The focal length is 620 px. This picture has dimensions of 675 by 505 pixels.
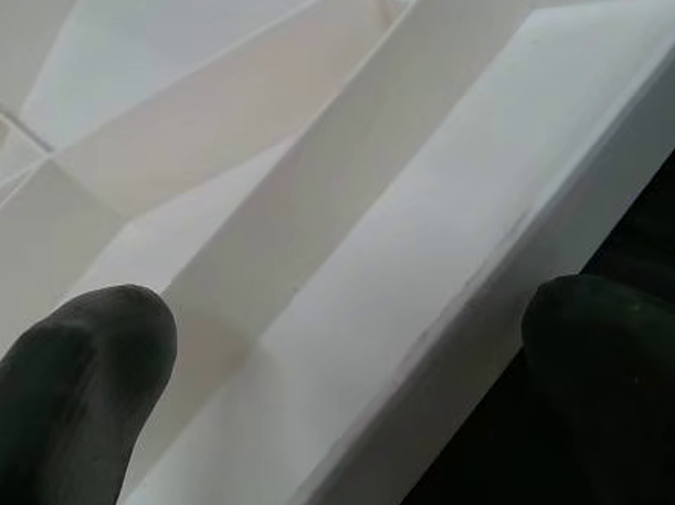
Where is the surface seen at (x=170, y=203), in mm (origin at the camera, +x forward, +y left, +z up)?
(165, 45, 13)

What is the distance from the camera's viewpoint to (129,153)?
0.16 metres

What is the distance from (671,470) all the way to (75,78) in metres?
0.21

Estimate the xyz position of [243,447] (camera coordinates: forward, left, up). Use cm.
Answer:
(11.9, 1.8, -3.8)

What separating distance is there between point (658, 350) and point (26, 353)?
2.75 inches

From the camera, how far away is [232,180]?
0.522 feet

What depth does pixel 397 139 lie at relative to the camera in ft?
0.45

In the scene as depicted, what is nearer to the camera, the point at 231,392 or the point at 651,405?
the point at 651,405

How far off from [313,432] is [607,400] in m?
0.05

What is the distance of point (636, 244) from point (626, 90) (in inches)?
1.18

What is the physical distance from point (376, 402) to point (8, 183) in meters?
0.13

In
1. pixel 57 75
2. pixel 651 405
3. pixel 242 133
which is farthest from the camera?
pixel 57 75

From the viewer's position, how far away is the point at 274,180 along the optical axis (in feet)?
0.41

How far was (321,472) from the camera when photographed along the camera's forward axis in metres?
0.08

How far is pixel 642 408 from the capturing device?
0.07 meters

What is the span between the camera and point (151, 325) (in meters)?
0.09

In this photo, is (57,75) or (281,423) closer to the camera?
(281,423)

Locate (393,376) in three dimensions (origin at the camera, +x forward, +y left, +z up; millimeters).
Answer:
(82, -7, -16)

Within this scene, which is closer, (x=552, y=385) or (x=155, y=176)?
(x=552, y=385)

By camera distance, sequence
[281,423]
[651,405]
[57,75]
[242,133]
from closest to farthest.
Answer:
[651,405] → [281,423] → [242,133] → [57,75]

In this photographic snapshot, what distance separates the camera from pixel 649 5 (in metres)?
0.13

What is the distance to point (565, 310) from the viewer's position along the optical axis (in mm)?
86
